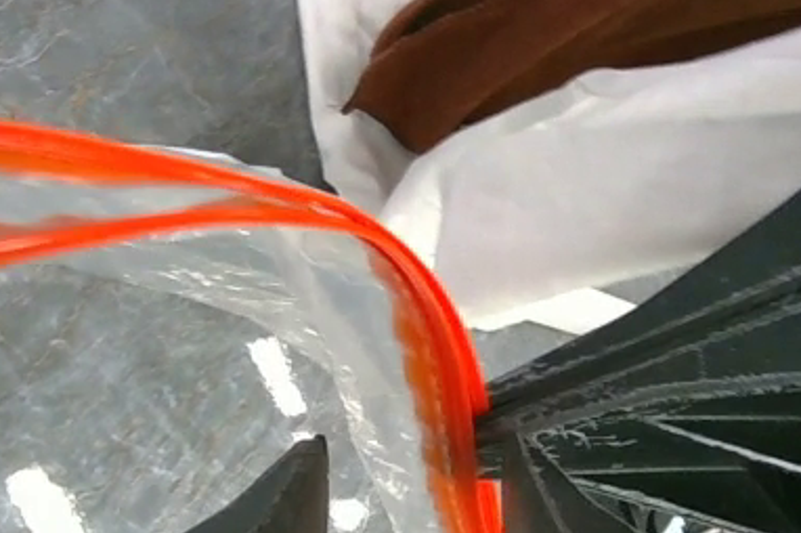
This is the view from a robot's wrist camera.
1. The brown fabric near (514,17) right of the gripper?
Yes.
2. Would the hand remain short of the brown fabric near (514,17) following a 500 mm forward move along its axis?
No.
